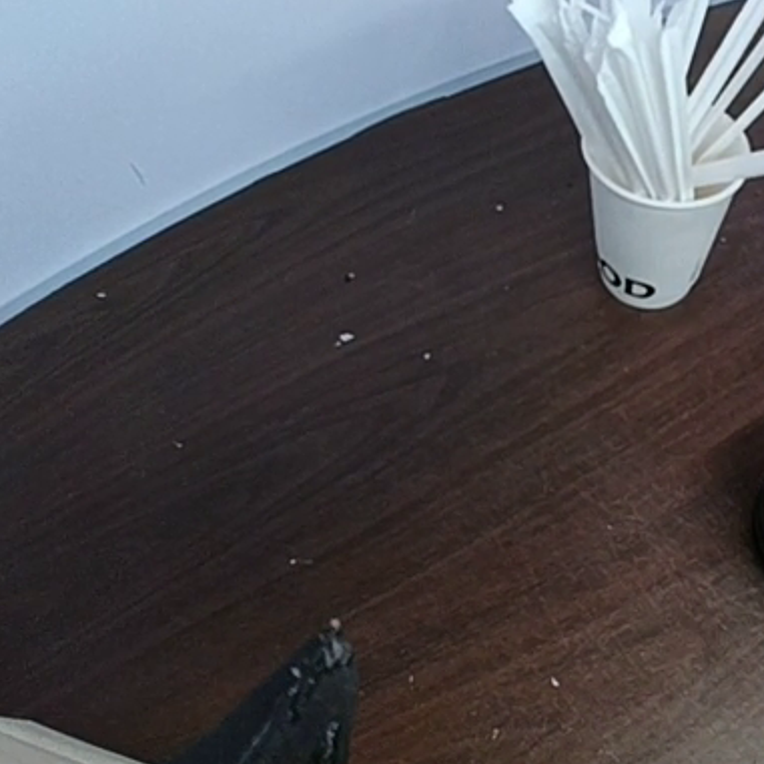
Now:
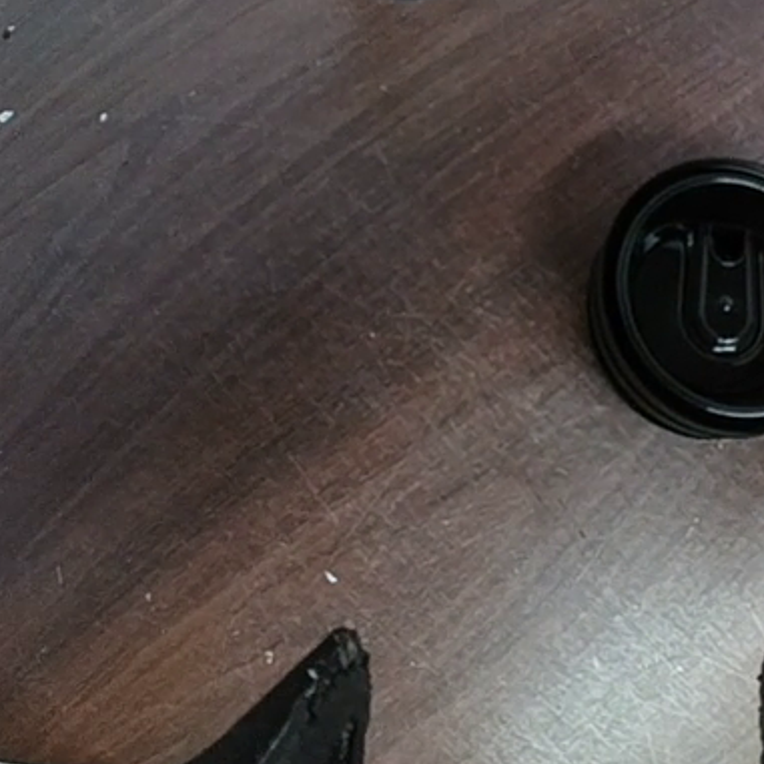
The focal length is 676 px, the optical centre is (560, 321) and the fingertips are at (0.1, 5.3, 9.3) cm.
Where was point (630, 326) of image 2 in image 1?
out of view
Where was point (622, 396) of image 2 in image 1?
out of view
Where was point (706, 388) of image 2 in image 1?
out of view
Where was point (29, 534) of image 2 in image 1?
[320, 622]
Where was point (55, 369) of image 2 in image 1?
[371, 516]
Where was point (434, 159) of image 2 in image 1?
[657, 420]
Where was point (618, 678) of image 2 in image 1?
out of view
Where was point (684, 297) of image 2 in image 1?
out of view
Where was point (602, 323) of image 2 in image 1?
[763, 524]
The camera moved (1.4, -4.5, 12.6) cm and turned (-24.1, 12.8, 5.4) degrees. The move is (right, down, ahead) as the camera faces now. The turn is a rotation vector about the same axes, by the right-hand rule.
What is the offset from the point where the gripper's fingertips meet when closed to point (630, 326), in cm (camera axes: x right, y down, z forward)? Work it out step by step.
Match in image 1: out of view, so can't triangulate
Depth by eye ~ 19.6 cm
Right of the camera = (x - centre x) * depth / focal length = (630 - 560) * 19.6 / 676 = 2.0 cm
Down from the camera = (y - centre y) * depth / focal length = (326 - 321) * 19.6 / 676 = 0.1 cm
Offset = (right, down, depth) - fingertips = (2.0, 0.1, 19.6) - (0.1, 5.3, 9.3) = (1.9, -5.2, 10.3) cm
Is that point where the fingertips would close? no
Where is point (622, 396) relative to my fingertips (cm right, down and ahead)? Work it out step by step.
Match in image 1: out of view, so can't triangulate
Depth by eye ~ 21.9 cm
Right of the camera = (x - centre x) * depth / focal length = (622 - 560) * 21.9 / 676 = 2.0 cm
Down from the camera = (y - centre y) * depth / focal length = (396 - 321) * 21.9 / 676 = 2.4 cm
Offset = (right, down, depth) - fingertips = (2.0, 2.4, 21.9) - (0.1, 5.3, 9.3) = (1.9, -2.9, 12.6) cm
Is that point where the fingertips would close? no
